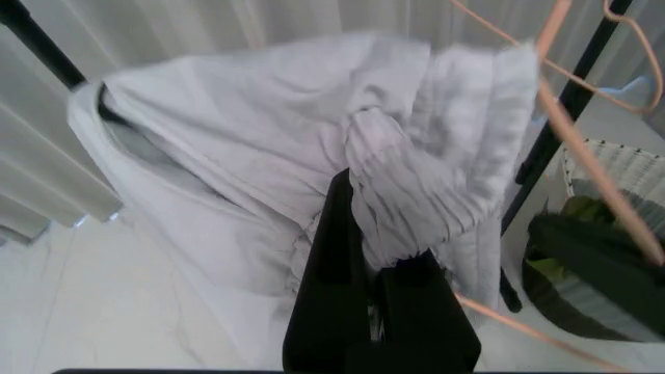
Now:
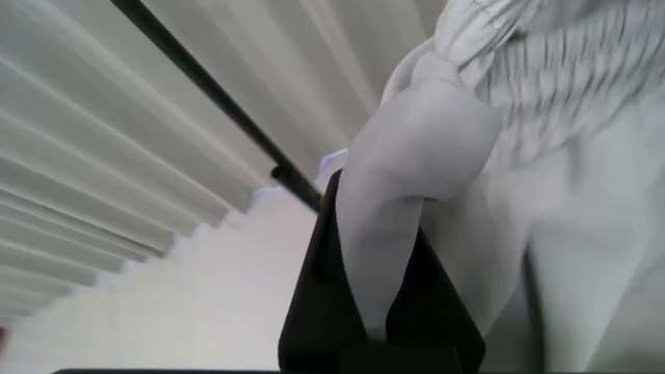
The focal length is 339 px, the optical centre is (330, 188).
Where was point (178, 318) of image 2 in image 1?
[32, 316]
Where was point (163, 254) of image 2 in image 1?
[31, 241]
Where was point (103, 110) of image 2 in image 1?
out of view
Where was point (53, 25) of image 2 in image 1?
out of view
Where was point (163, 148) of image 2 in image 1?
[57, 130]
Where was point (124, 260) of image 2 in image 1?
out of view
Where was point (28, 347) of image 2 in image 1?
out of view
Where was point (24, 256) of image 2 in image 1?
out of view
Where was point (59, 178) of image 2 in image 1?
out of view
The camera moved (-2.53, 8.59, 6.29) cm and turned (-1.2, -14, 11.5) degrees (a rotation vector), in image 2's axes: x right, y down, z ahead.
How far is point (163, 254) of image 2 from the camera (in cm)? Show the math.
In image 1: (31, 241)
Lens distortion: small
Without the rotation = (31, 241) rotated by (1.2, 14, -11.5) degrees = (167, 268)
Shift in y = 268 - 254 = 14 px
Pixels from centre = 268 - 188 = 80 px
Depth = (focal length · move down - pixels from centre · move ahead) / shift = (339 · 8.59 - 80 · 6.29) / 14 = (2912.01 - 503.2) / 14 = 2408.81 / 14 = 172.1 cm
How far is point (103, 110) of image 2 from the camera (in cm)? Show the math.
In image 1: out of view, so can't triangulate
Depth ≈ 107.8 cm
